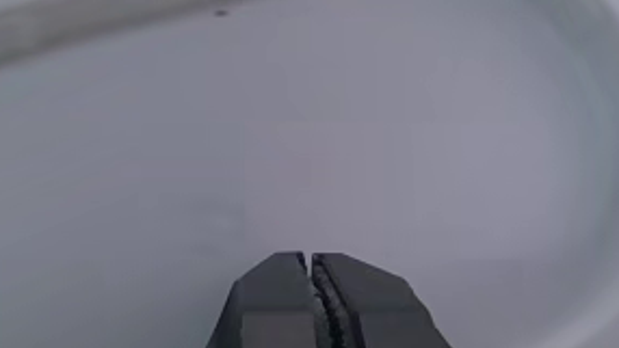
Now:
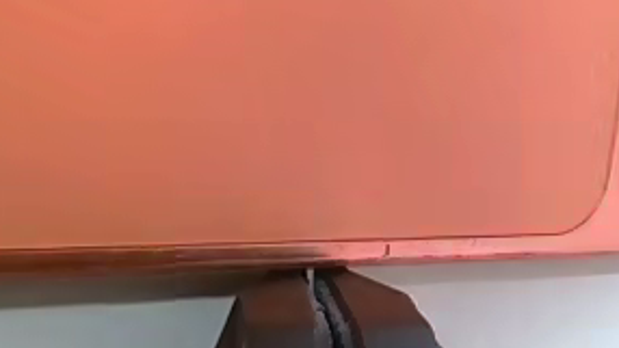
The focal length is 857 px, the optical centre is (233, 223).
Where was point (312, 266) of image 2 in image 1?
on the gripper
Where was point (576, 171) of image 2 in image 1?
out of view
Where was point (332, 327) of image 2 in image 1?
on the gripper
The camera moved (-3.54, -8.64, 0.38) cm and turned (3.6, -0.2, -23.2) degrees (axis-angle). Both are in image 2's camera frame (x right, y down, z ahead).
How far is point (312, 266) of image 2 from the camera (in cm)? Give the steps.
Same point in image 1: it moves with the camera, so can't triangulate
Depth by eye ≈ 9.2 cm
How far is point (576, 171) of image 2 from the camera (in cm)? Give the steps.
Same point in image 1: out of view, so can't triangulate
Depth by eye ≈ 10.5 cm
